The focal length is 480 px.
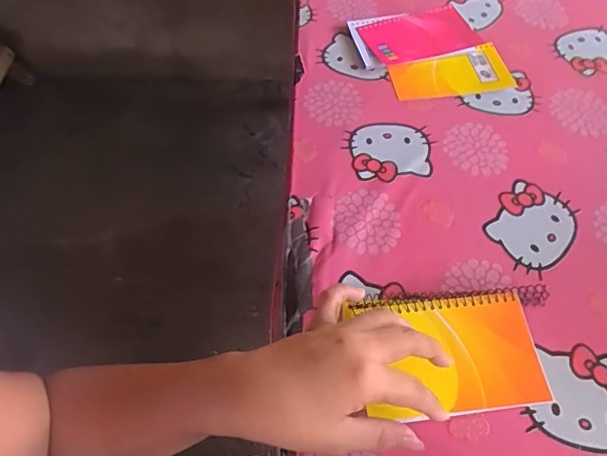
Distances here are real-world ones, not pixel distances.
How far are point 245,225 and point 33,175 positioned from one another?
0.65 meters

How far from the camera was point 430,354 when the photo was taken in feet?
1.04

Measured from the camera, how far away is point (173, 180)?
57.45 inches

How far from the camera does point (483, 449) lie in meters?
0.34

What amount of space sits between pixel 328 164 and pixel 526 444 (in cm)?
27.7

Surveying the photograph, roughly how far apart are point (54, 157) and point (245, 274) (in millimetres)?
680

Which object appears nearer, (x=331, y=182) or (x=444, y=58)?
(x=331, y=182)

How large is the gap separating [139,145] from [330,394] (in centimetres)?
137.7

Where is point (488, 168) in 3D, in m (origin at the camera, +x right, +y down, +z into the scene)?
(0.178, -0.058, 0.468)

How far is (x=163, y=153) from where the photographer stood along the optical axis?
1.51 metres

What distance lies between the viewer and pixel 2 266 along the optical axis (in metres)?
1.32

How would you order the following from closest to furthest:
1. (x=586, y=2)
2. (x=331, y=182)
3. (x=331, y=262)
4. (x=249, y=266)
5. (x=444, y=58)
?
(x=331, y=262) < (x=331, y=182) < (x=444, y=58) < (x=586, y=2) < (x=249, y=266)

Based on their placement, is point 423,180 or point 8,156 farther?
point 8,156

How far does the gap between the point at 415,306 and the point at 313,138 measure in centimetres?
20.1

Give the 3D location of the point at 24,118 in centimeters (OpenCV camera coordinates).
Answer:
(-87.0, -34.3, 148.0)

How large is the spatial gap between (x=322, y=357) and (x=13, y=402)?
0.20m

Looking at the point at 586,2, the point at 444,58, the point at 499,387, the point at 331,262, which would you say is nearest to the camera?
the point at 499,387

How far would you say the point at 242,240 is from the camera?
139.1 cm

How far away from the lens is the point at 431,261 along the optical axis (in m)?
0.41

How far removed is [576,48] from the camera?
56.5cm

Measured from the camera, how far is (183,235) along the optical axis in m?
1.43

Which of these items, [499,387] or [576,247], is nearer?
[499,387]

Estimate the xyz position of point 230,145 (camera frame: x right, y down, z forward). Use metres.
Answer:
(-0.237, -0.270, 1.568)
